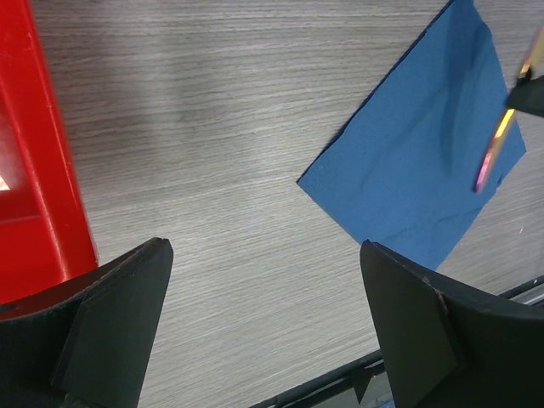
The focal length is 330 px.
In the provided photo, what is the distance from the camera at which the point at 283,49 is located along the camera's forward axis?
8.36 inches

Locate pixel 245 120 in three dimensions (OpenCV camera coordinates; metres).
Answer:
(-0.018, -0.056, 0.218)

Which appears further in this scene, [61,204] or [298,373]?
[298,373]

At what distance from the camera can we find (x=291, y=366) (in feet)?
1.057

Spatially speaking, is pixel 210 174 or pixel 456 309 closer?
pixel 456 309

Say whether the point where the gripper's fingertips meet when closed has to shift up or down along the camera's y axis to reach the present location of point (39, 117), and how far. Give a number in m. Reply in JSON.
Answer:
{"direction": "up", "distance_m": 0.047}

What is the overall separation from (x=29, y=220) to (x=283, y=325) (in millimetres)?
210

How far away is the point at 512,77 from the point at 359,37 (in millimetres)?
183

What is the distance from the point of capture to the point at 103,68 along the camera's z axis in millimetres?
176

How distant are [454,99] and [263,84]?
0.179m

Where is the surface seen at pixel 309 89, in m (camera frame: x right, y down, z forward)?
(0.025, -0.080, 0.230)

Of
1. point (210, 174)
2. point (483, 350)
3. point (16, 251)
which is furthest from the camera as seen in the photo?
point (210, 174)

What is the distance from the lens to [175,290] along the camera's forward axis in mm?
240

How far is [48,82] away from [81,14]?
0.083m

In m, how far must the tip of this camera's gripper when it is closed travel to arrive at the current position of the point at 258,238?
0.105

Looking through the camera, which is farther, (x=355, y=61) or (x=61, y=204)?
(x=355, y=61)

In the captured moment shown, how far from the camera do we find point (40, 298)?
3.17 inches

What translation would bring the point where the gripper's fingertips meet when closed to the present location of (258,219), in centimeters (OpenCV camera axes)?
(-0.7, -0.8, 10.0)

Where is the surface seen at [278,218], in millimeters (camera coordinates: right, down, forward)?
(4, 10, 256)

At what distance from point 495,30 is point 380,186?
16.6 centimetres

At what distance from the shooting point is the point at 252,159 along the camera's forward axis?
23.0cm

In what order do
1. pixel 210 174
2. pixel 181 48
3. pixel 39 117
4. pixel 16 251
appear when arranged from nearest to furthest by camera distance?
pixel 39 117 < pixel 16 251 < pixel 181 48 < pixel 210 174

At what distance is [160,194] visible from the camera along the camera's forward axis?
0.695ft

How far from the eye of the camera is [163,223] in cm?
21.9

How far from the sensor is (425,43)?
0.254 meters

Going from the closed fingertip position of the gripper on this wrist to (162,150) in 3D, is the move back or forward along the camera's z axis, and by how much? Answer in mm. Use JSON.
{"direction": "forward", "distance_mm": 54}

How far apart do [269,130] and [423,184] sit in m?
0.165
